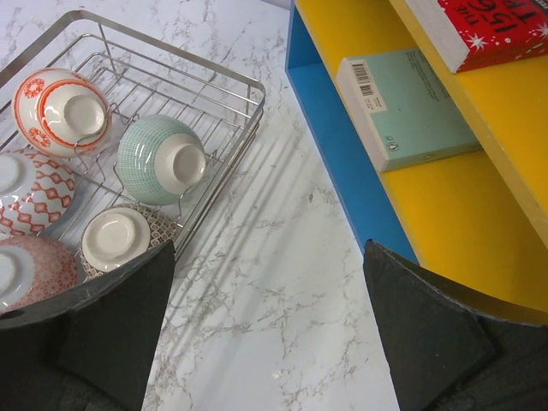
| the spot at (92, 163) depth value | 48.9 cm |
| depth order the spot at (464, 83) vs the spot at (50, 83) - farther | the spot at (50, 83) |
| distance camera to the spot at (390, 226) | 45.5 cm |
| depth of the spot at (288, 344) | 40.4 cm |
